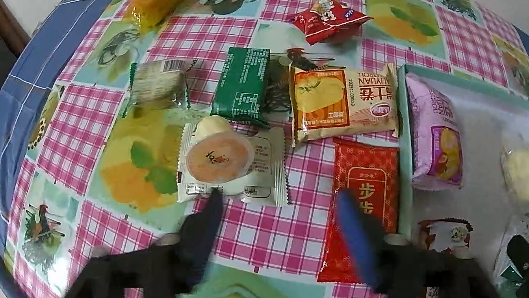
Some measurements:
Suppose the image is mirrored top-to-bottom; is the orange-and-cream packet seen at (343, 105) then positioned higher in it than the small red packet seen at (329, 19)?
yes
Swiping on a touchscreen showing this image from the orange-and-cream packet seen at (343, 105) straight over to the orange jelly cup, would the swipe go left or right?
left
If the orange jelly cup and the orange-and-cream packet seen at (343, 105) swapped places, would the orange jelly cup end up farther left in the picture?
no
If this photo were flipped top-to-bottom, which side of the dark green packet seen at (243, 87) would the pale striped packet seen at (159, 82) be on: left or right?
left
